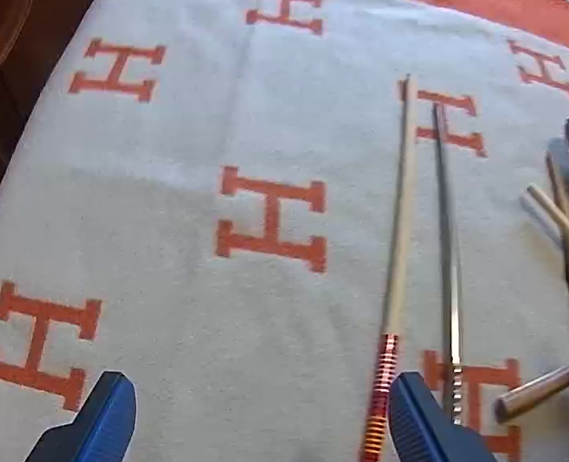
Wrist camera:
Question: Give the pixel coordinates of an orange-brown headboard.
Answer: not found

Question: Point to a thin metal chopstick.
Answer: (450, 270)

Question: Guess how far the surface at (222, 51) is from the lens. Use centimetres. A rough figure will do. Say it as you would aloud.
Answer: twenty-six centimetres

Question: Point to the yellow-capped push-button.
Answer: can't see any yellow-capped push-button

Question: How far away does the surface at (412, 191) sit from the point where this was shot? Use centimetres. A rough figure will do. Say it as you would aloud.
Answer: twenty-two centimetres

